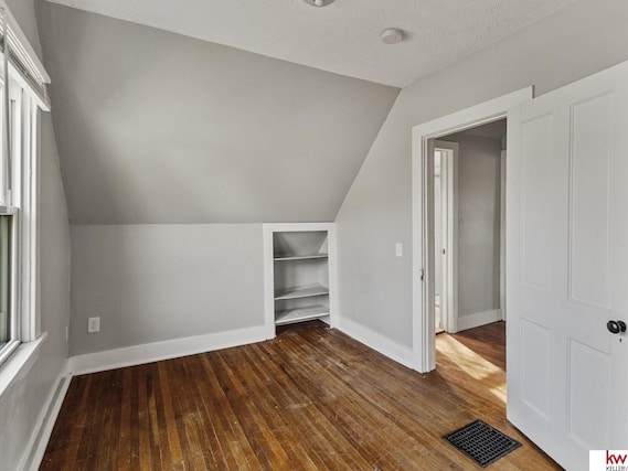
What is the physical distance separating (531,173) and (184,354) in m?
3.20

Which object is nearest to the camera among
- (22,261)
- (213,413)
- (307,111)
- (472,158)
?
(22,261)

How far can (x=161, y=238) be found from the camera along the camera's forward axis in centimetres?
322

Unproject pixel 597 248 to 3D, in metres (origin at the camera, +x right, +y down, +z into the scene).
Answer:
(1.29, 0.06, 1.54)

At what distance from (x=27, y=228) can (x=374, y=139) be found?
2.69 metres

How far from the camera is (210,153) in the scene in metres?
2.83

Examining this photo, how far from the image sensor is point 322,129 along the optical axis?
300cm

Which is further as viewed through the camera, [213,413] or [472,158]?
[472,158]

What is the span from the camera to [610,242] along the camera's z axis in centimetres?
148

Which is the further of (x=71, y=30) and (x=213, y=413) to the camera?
(x=213, y=413)

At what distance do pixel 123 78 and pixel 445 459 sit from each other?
2.94 meters

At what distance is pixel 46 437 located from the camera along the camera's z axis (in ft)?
6.45

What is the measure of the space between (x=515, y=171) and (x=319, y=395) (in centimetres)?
199

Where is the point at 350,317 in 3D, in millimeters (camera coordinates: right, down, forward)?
(404, 906, 3762)

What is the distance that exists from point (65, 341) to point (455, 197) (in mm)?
3906

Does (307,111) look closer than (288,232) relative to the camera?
Yes

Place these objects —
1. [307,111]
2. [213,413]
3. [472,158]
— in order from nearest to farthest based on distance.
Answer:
[213,413] < [307,111] < [472,158]

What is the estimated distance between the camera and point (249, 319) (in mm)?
3632

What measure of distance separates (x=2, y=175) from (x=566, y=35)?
9.61ft

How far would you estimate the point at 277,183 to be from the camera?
3.33m

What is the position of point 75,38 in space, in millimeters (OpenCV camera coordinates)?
(-1356, -1123, 1938)

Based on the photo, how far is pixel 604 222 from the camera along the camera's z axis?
1505 mm

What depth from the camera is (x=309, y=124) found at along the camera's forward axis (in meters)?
2.90
